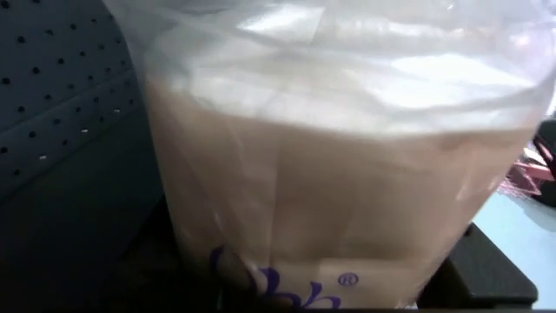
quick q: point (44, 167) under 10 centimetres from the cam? nope
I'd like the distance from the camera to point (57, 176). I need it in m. The depth is 0.274 metres.
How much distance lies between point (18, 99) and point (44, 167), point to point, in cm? roughly 6.6 centimetres
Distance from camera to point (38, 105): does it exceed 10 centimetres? yep
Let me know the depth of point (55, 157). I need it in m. 0.283 metres from the camera.
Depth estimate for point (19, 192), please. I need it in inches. I'd say 10.0 inches.
